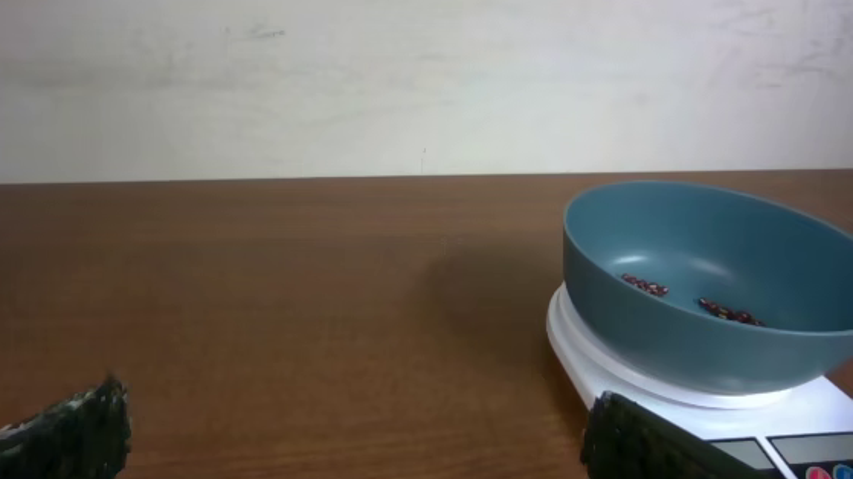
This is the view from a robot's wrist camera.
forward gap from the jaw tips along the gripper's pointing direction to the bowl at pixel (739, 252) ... 0.238 m.
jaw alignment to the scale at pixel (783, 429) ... 0.233 m to the right, then 0.143 m down.
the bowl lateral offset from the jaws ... 0.265 m to the right.
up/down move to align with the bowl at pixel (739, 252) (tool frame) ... 0.088 m down.
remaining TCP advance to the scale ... 0.129 m.
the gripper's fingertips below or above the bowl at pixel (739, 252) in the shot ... Below.
